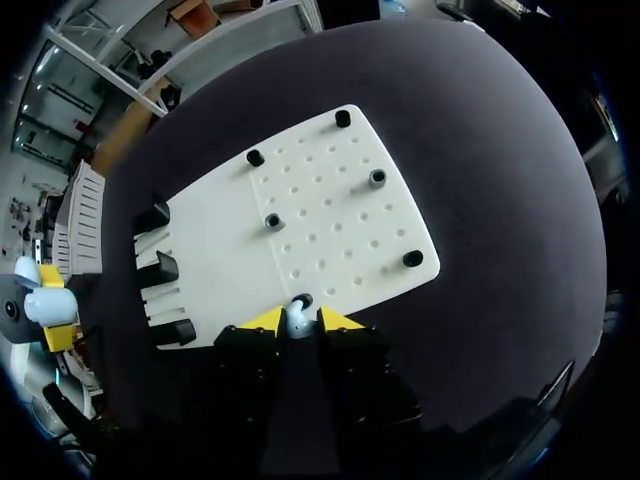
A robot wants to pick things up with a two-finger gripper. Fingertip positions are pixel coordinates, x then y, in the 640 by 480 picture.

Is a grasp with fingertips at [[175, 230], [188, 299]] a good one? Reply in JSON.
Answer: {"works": true}

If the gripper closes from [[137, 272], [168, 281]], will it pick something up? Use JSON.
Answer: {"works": false, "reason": "finger_hits_object"}

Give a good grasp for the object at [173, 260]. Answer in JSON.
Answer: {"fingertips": [[161, 250], [164, 301]]}

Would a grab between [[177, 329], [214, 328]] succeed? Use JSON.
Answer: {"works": true}

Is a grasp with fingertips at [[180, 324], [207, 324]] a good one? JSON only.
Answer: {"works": true}

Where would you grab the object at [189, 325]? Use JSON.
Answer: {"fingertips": [[171, 314], [219, 336]]}

